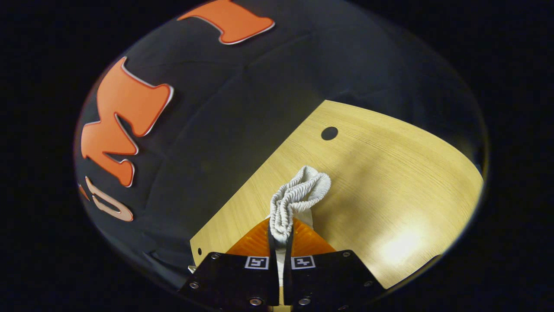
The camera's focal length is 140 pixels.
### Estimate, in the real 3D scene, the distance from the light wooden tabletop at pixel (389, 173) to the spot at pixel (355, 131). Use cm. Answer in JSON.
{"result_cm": 18.2}

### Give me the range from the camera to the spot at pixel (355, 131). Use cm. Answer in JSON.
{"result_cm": 35.9}

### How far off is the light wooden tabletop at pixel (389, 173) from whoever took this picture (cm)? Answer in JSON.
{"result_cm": 23.3}

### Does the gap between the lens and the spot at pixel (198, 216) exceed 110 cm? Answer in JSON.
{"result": false}

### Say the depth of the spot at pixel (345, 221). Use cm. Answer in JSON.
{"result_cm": 24.0}

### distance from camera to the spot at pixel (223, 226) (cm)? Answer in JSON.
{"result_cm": 48.1}

